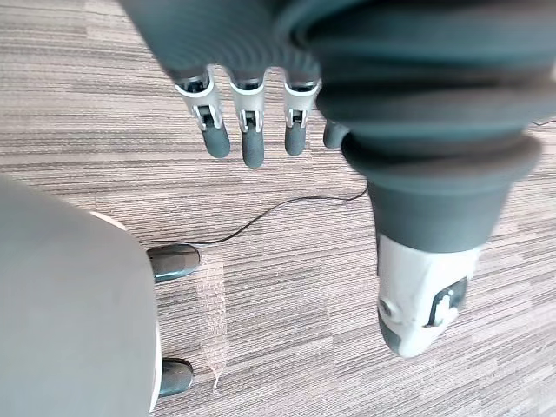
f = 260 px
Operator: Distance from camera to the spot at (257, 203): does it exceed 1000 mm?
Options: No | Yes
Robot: No
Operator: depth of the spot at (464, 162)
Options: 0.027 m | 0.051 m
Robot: 0.051 m
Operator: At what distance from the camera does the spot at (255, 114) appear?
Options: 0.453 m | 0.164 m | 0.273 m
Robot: 0.164 m
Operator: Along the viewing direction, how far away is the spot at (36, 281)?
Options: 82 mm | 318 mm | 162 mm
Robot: 162 mm
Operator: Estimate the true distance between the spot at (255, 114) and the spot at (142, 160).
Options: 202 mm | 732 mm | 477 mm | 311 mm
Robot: 477 mm
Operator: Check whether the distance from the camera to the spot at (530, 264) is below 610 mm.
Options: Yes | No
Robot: No
